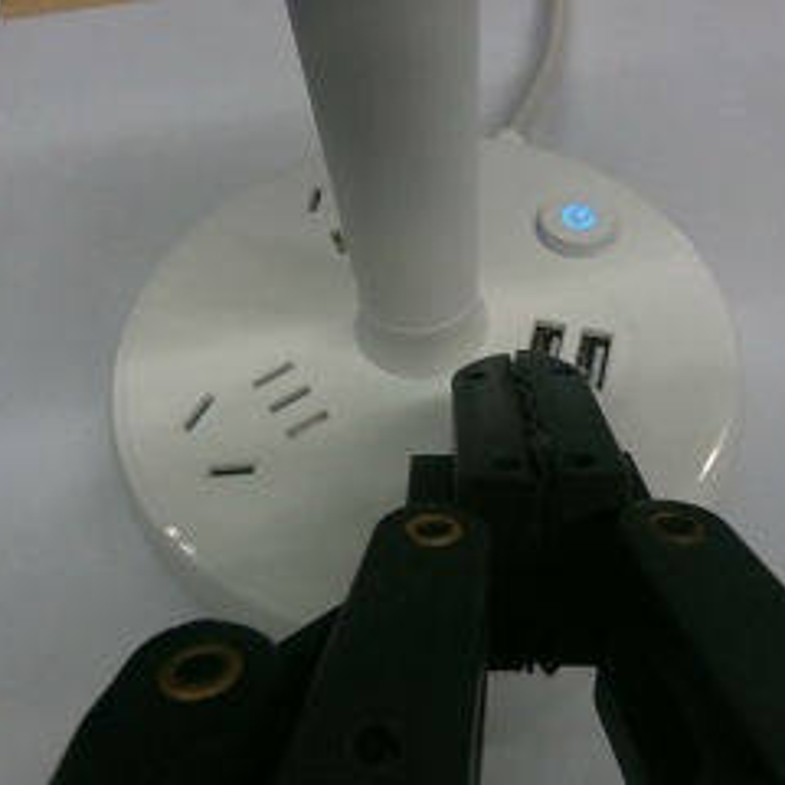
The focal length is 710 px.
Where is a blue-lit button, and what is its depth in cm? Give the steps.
Location: (577, 220)
Opposite edges: (538, 227), (619, 227)
Span in pixels = 619 - 538 = 81 px
Physical span ≈ 1.6 cm
Depth = focal length × physical span / span in pixels = 710 × 1.6 / 81 = 14.0 cm
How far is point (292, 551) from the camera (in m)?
0.110
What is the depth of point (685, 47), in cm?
23.1
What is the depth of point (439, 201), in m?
0.100
